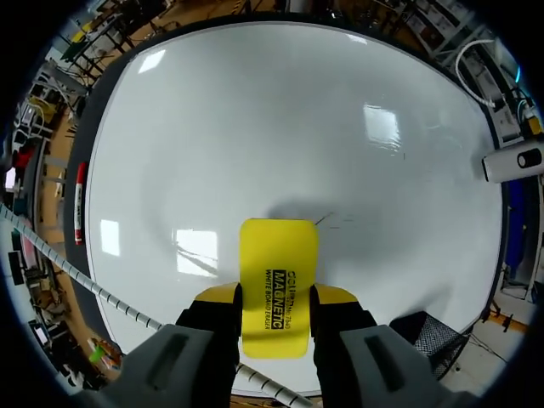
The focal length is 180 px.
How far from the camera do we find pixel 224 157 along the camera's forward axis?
163mm

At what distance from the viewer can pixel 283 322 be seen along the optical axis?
9.2 cm

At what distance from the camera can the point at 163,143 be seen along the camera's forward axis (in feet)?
0.538

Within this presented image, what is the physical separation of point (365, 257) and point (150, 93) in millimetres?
343

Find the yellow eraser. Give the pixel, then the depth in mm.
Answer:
(279, 254), 99 mm

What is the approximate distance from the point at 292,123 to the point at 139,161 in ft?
0.596

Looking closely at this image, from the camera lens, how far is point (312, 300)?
89mm

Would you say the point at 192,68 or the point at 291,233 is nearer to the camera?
the point at 291,233

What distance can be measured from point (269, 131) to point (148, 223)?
16.3 centimetres

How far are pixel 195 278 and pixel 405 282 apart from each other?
0.770 feet

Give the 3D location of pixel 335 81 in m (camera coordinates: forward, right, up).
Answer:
(0.166, 0.070, 0.151)

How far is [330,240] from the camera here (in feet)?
0.526

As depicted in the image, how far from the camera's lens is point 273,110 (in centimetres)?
16.5

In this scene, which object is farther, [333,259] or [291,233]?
[333,259]

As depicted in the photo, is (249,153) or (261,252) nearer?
(261,252)

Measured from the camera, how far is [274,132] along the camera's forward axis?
164 millimetres

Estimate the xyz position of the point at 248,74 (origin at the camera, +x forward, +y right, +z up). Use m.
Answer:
(0.167, -0.033, 0.158)

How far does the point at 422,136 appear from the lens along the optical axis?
0.164 metres
